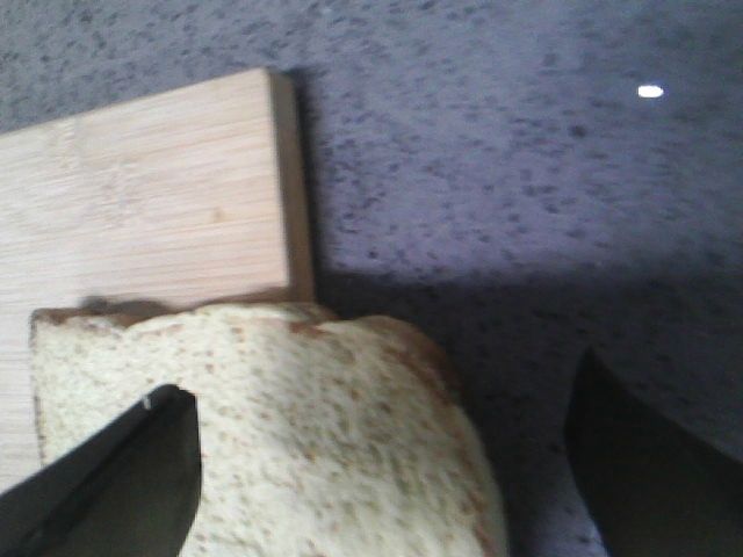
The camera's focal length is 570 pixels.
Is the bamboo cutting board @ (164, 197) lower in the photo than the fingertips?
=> no
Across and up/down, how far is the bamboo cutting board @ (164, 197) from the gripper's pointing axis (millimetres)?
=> 71 left and 25 up
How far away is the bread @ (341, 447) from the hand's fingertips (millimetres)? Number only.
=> 35
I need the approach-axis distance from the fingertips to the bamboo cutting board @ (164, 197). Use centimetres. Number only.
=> 8.8
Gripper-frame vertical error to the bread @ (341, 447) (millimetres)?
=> 25 down
